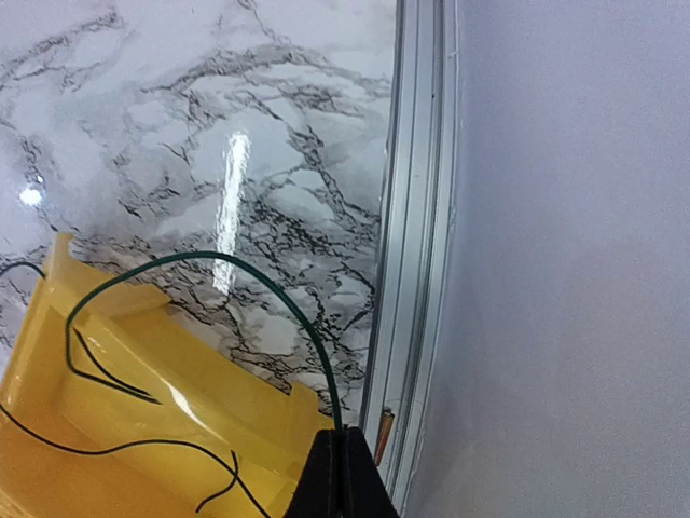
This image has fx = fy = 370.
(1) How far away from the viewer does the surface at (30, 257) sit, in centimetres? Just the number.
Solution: 17.0
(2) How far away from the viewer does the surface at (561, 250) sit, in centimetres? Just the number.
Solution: 12.9
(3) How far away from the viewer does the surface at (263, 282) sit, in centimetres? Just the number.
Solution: 18.3
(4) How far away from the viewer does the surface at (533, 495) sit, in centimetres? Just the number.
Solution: 11.5
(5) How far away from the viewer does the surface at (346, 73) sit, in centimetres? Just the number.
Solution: 18.7
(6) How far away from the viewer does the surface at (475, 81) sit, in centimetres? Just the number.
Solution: 21.3
